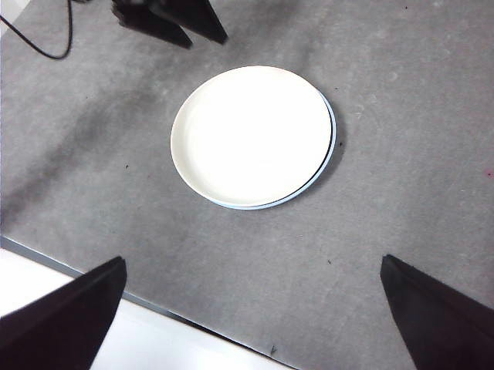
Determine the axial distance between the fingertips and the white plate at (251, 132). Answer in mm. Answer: 353 millimeters.
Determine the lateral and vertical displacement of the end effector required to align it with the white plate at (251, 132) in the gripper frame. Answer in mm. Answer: Left 3 millimeters, down 32 millimeters.
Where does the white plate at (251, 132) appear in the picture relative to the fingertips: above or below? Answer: Above.
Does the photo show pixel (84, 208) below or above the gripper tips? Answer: Above.
